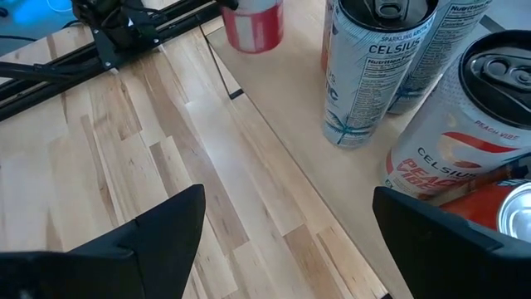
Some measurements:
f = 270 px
**Question:** What is the fingertip distance to the red can at [253, 22]? In cm, please. Spell it out.
**Answer:** Twenty-one centimetres

**Question:** Figure out the distance from the fingertips to the silver can at [380, 27]. In cm, please. Spell it out.
**Answer:** Ten centimetres

**Question:** How far forward must the end effector still travel before its fingertips come level with the white can at [467, 133]? In cm, please. Spell it out.
**Answer:** Three centimetres

**Question:** Tell me how to nudge the arm so it's aiming right at the white can at [467, 133]. In cm, please. Spell it out.
**Answer:** Nine centimetres to the right, two centimetres up

